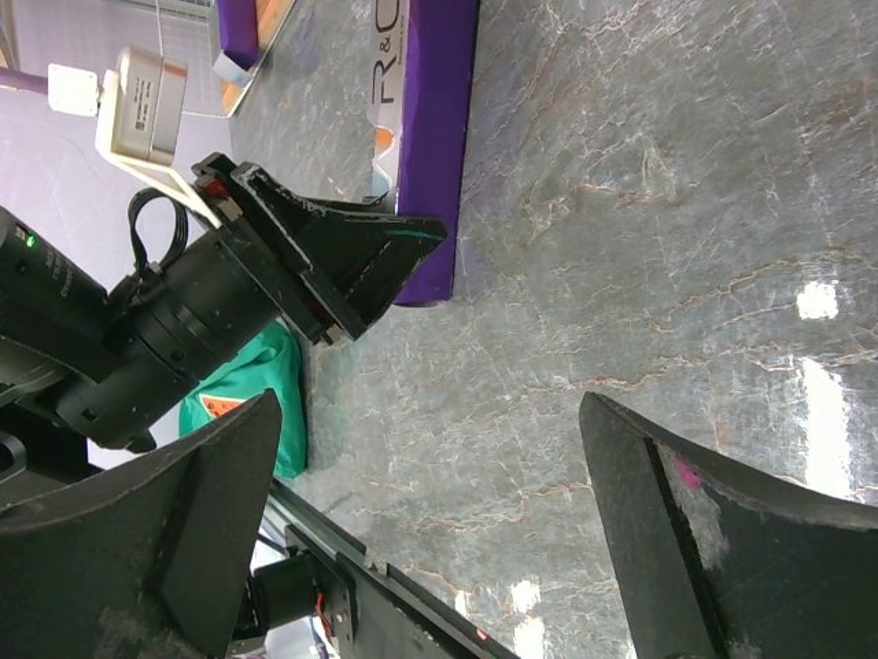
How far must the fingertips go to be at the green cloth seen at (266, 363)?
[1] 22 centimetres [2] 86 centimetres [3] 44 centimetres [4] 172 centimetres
3
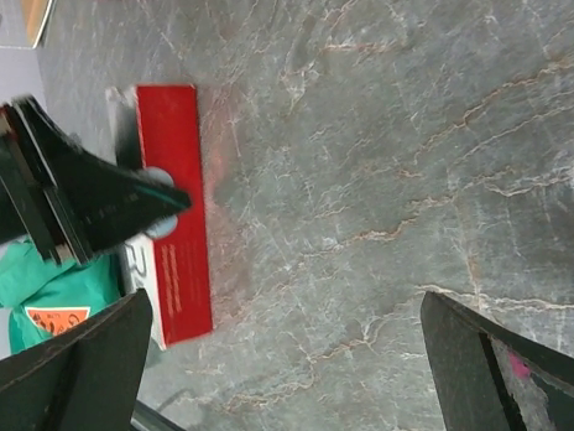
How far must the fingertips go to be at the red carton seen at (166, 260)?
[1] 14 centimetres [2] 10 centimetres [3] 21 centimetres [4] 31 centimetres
3
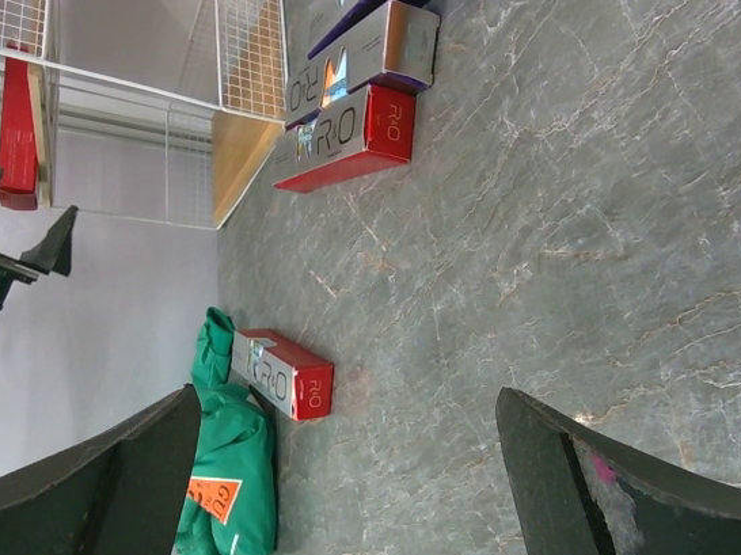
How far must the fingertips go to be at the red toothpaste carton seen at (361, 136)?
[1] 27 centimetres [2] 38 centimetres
1
